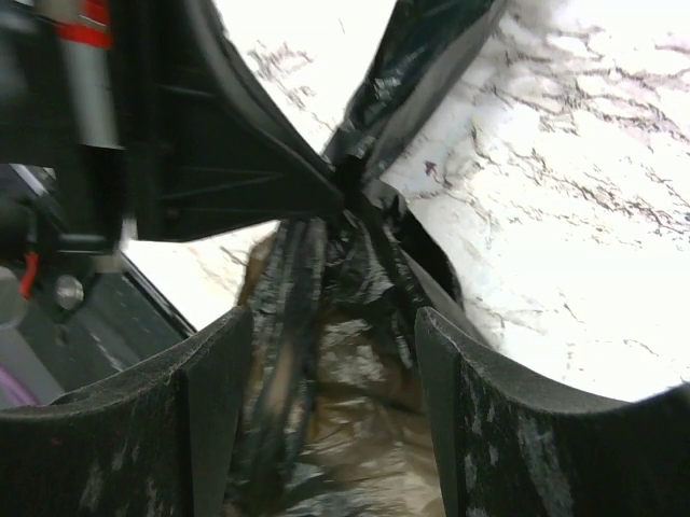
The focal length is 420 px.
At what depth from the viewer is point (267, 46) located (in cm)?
32.4

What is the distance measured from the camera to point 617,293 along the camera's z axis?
246mm

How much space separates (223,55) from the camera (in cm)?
13.3

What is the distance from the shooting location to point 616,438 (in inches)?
1.63

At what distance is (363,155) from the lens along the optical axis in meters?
0.186

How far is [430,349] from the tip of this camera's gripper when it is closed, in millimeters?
43

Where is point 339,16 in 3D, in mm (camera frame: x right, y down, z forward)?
(-7, -178, 305)

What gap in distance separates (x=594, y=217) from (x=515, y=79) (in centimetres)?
9.9

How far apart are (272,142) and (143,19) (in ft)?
0.185

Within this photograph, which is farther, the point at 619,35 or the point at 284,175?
the point at 619,35

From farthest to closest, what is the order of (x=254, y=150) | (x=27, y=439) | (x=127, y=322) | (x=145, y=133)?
1. (x=127, y=322)
2. (x=254, y=150)
3. (x=145, y=133)
4. (x=27, y=439)

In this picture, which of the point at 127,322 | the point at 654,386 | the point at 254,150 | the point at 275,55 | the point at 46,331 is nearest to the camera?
the point at 254,150

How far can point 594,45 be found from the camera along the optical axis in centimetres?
25.2

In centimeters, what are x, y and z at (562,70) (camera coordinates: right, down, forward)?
(13.2, -11.8, 25.7)

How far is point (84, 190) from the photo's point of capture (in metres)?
0.119

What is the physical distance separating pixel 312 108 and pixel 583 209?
0.644 feet

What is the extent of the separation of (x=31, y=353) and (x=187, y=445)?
16.19 inches

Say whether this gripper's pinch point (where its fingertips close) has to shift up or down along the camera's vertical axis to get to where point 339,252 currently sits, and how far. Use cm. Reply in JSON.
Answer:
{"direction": "up", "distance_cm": 2.4}

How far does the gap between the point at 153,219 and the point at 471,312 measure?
0.657 ft

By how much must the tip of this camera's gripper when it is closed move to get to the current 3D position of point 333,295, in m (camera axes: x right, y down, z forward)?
(-0.001, -0.004, 0.050)

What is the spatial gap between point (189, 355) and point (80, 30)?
7.5 centimetres

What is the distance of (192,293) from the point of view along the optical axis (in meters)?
0.343

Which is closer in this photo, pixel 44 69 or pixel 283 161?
pixel 44 69

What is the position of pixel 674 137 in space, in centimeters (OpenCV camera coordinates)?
(18.6, -7.1, 23.8)

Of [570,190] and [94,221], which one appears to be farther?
[570,190]

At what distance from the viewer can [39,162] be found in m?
0.110

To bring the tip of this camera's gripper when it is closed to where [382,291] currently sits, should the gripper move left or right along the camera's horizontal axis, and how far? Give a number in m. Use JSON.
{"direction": "right", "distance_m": 0.021}
